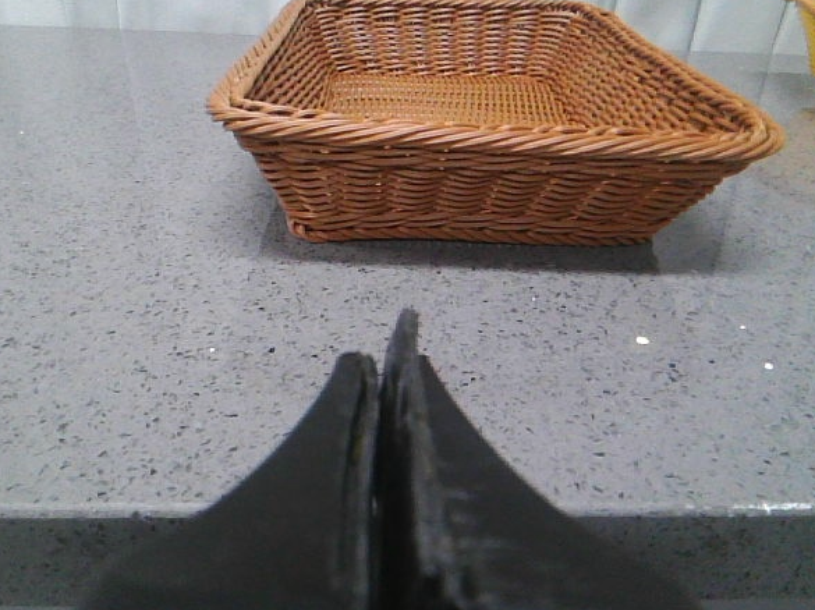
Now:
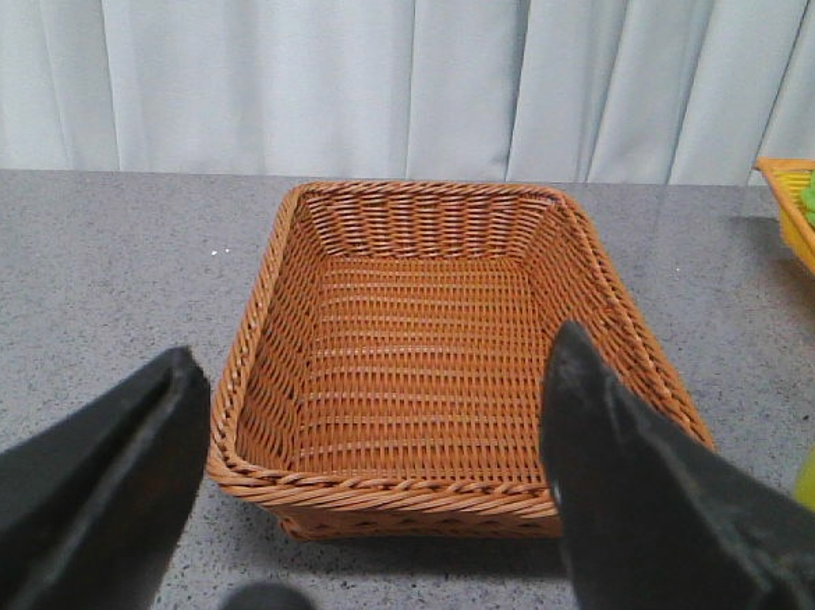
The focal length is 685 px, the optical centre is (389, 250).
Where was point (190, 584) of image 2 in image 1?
[192, 265]
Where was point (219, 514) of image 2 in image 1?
[225, 224]
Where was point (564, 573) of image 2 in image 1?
[603, 269]
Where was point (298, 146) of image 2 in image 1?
hidden
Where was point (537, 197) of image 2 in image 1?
[559, 9]
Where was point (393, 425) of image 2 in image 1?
hidden
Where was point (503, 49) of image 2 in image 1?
out of view
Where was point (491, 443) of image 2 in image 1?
hidden
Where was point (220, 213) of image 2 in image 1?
[224, 56]
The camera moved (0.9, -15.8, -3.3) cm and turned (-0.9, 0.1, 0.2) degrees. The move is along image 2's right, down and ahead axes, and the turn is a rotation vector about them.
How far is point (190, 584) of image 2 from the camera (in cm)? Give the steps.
In image 1: (192, 265)
Lens distortion: small
Corrected for the turn = (192, 265) rotated by (0.9, -0.1, -0.2) degrees = (191, 255)
Parallax in y = 255 - 584 = -329 px
Pixels from centre = 255 - 250 = 5 px
Depth = (focal length * move down - pixels from centre * move ahead) / parallax = (685 * (-15.8) - 5 * (-3.3)) / (-329) = (-10823 - (-16.5)) / (-329) = -10806.5 / (-329) = 32.8 cm
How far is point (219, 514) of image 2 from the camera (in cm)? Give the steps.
In image 1: (225, 224)
Lens distortion: small
Corrected for the turn = (225, 224) rotated by (0.9, -0.1, -0.2) degrees = (224, 214)
Parallax in y = 214 - 514 = -300 px
Pixels from centre = 214 - 250 = -36 px
Depth = (focal length * move down - pixels from centre * move ahead) / parallax = (685 * (-15.8) - (-36) * (-3.3)) / (-300) = (-10823 - 118.8) / (-300) = -10941.8 / (-300) = 36.5 cm
